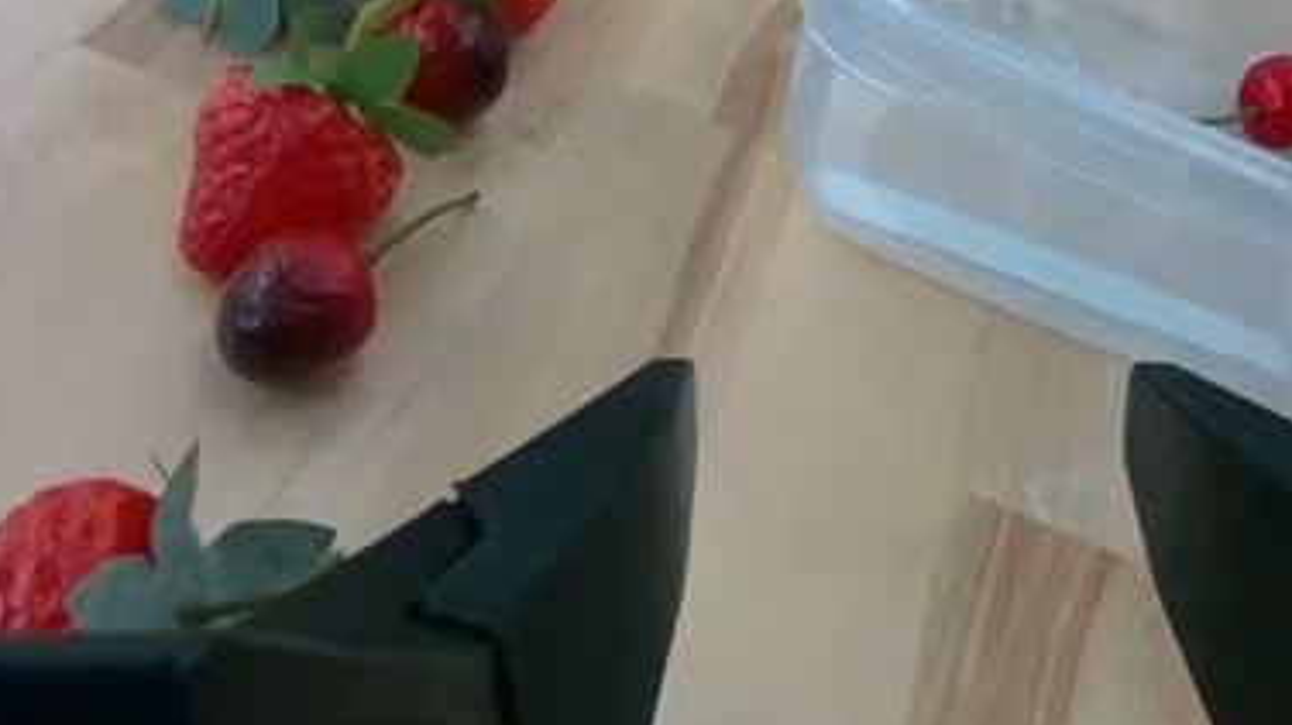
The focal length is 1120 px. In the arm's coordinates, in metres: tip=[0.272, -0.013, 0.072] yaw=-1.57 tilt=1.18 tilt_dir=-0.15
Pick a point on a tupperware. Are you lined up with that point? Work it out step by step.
Tupperware: at (1214, 32)
Spot straight below the gripper: (699, 711)
Error right in the image ≈ 0.145 m
Error up in the image ≈ 0.223 m
Image right, in the arm's axes = (cos(yaw), sin(yaw)) = (cos(-1.57), sin(-1.57)) = (0.001, -1.000)
Image up, in the arm's axes = (-sin(yaw), cos(yaw)) = (1.000, 0.001)
Move = error right × image right + error up × image up = 0.145 × (0.001, -1.000) + 0.223 × (1.000, 0.001) = (0.223, -0.145) m
New position = tip + move = (0.272, -0.013) + (0.223, -0.145) = (0.495, -0.158) m
Distance to move = √(0.223² + (-0.145)²) = 0.266 m
Lined up (within 0.02 m)? 0.266 ≥ 0.02, so no
